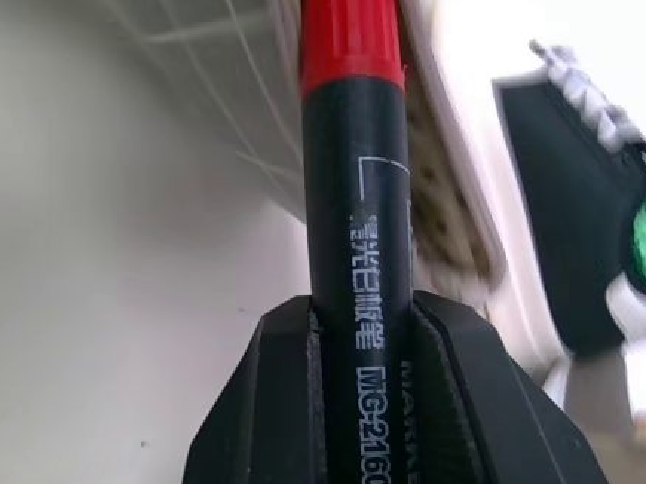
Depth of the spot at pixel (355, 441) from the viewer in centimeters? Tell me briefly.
Looks like 7.7 centimetres.
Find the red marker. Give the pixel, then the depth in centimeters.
(351, 211), 8.5 centimetres
